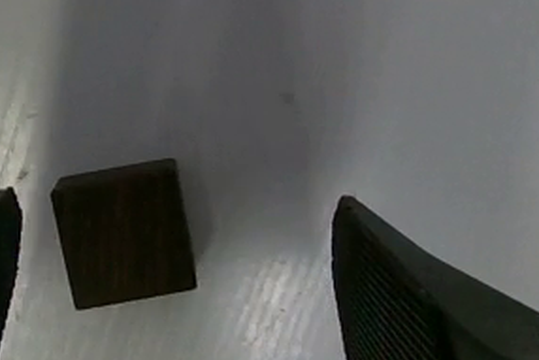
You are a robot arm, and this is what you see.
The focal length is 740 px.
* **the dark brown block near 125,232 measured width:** 1.2 inches
